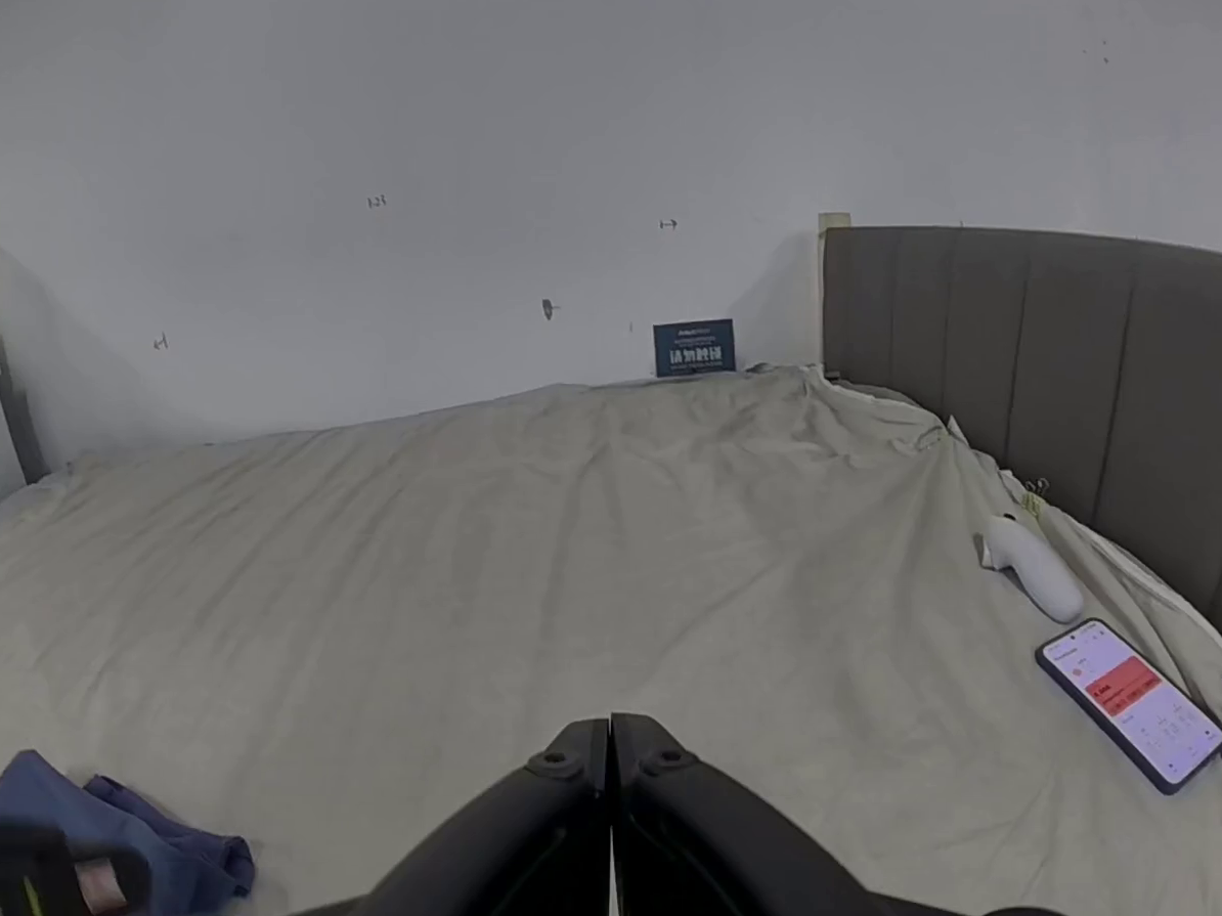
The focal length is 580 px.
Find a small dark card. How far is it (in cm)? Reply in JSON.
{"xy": [686, 346], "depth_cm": 124.7}
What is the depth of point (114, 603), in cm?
51.5
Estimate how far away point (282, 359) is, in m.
1.171
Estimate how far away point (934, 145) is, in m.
1.103
